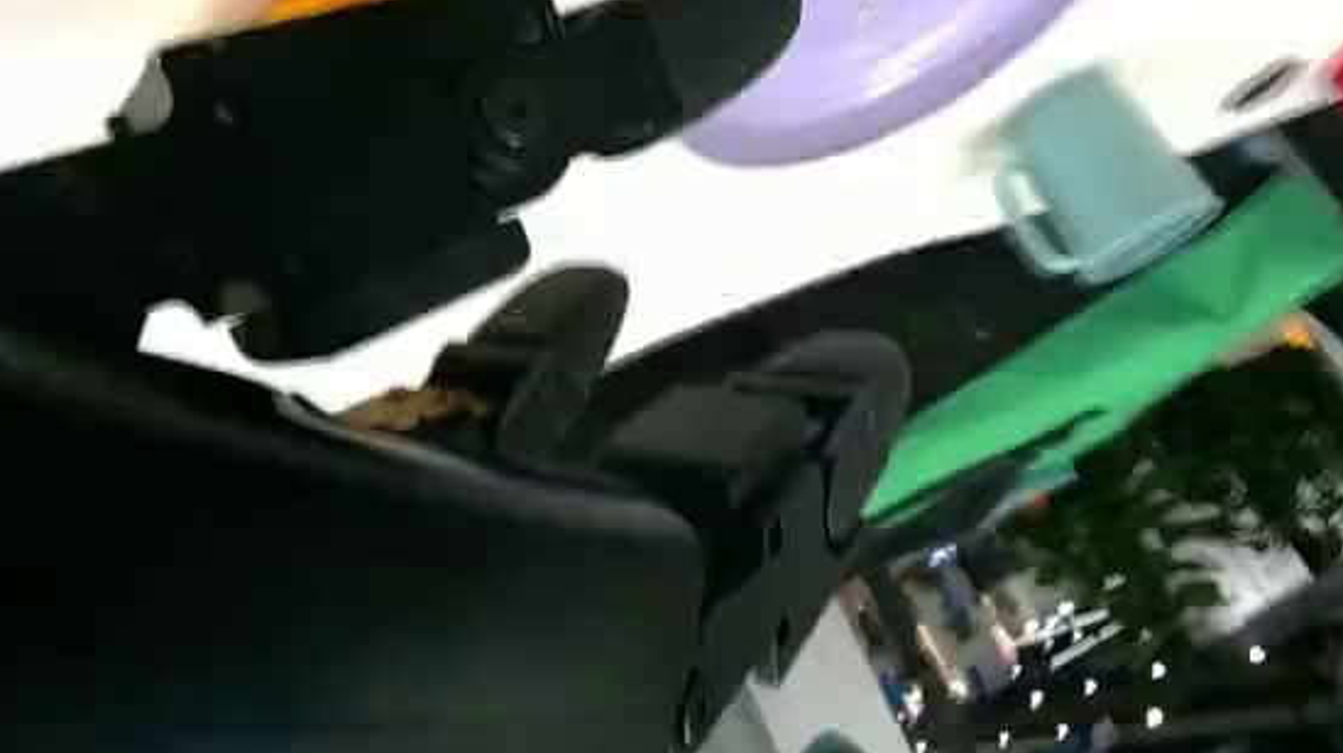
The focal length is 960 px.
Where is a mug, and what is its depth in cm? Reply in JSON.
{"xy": [1121, 196], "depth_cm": 49.9}
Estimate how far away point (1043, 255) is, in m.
0.529
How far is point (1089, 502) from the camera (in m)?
4.279
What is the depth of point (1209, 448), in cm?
411.4
